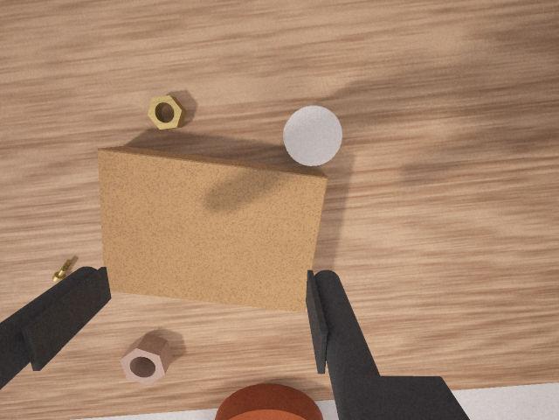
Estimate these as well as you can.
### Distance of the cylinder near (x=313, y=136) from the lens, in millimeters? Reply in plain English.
The distance between the lens and the cylinder near (x=313, y=136) is 145mm.

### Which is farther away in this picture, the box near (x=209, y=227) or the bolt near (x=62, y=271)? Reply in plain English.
When the box near (x=209, y=227) and the bolt near (x=62, y=271) are compared by camera distance, the farther is the bolt.

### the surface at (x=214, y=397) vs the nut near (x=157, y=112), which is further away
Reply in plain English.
Checking the surface at (x=214, y=397) against the nut near (x=157, y=112), the farther from the camera turns out to be the surface at (x=214, y=397).

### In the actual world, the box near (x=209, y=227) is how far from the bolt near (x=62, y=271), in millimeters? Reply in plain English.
The Euclidean distance from the box near (x=209, y=227) to the bolt near (x=62, y=271) measures 130mm.

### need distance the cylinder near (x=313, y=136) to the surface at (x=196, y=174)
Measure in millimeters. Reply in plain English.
Between the cylinder near (x=313, y=136) and the surface at (x=196, y=174), the distance is 73mm.

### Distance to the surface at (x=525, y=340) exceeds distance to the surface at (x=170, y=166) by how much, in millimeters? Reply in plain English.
Compared with the surface at (x=170, y=166), the surface at (x=525, y=340) is farther from the lens by 68mm.

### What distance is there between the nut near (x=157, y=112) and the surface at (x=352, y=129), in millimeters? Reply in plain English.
The 3D distance between the nut near (x=157, y=112) and the surface at (x=352, y=129) comes to 129mm.

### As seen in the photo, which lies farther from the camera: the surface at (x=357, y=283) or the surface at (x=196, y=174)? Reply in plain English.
Of the surface at (x=357, y=283) and the surface at (x=196, y=174), the one farther from the camera is the surface at (x=357, y=283).

